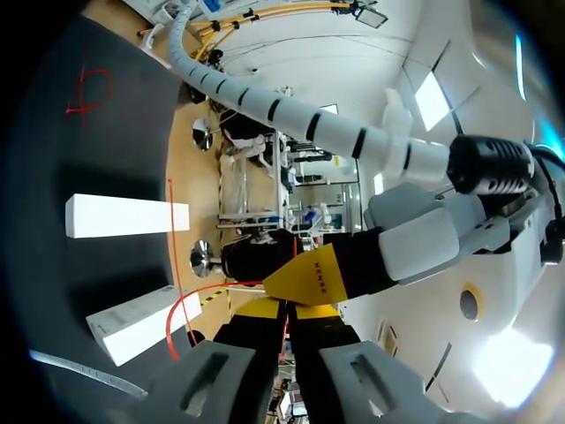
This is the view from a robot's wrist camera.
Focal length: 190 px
Does the camera see the surface at <225, 221> from a shorter distance than the surface at <166, 230>? Yes or no?
=> No.
Does the camera see the surface at <157, 247> from a shorter distance than the surface at <238, 75>? Yes or no?
=> Yes.
Does the camera see the surface at <419, 216> from a shorter distance than the surface at <222, 211>? Yes or no?
=> Yes.
Give the depth of the surface at <229, 292> relative to the camera. Report lengths in m.
=> 2.08
Measure the surface at <229, 292> to the surface at <222, 211>, straight line. Report lengths in m.
=> 1.00
